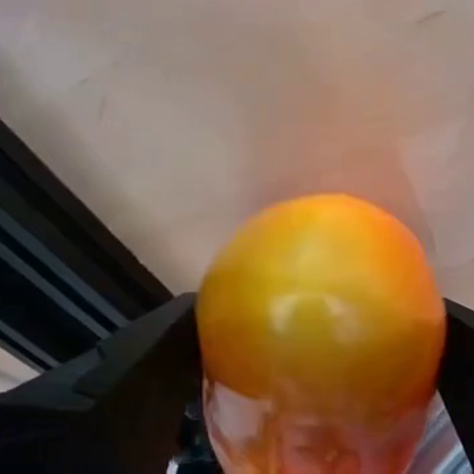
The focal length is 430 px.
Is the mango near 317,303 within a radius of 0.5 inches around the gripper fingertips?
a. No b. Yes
a
